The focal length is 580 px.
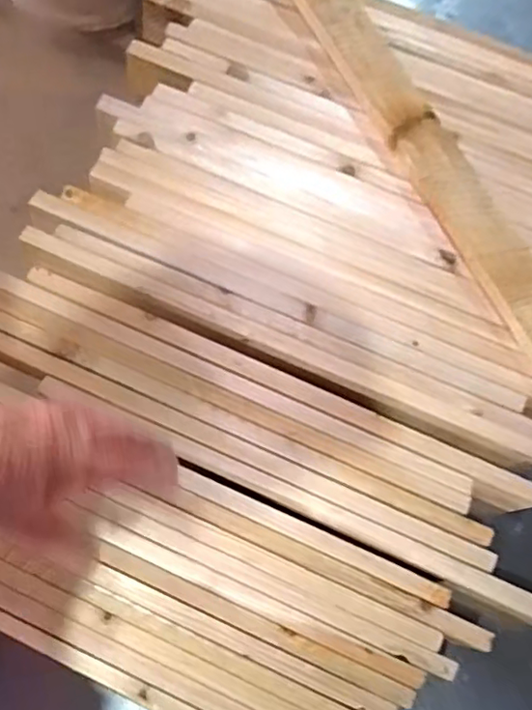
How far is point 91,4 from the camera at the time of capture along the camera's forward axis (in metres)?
1.337

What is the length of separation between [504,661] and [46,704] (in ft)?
1.427

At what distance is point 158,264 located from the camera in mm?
563

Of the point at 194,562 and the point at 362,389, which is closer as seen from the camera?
the point at 194,562

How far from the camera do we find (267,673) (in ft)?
1.469

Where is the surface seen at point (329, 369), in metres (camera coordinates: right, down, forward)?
(0.054, 0.019, 0.558)

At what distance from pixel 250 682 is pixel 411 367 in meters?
0.319

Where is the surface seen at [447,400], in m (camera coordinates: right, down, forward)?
(0.160, 0.049, 0.572)

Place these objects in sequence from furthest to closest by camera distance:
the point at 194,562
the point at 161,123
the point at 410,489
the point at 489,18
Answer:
the point at 489,18
the point at 161,123
the point at 410,489
the point at 194,562

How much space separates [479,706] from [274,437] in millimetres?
320

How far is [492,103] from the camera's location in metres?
0.706

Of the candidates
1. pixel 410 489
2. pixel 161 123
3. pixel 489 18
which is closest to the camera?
pixel 410 489

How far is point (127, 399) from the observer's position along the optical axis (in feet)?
1.676

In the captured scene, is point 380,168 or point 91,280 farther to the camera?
point 380,168

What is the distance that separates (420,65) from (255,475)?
471mm

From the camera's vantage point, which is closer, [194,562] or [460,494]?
[194,562]

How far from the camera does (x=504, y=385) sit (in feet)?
1.924

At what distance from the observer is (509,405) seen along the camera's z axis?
580 millimetres

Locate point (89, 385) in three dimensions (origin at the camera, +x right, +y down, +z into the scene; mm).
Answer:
(-160, 29, 508)

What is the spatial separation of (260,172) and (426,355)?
0.786 feet

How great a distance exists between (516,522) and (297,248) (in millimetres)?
333

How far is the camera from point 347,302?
58.6 cm

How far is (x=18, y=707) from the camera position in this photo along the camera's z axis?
1.449 ft
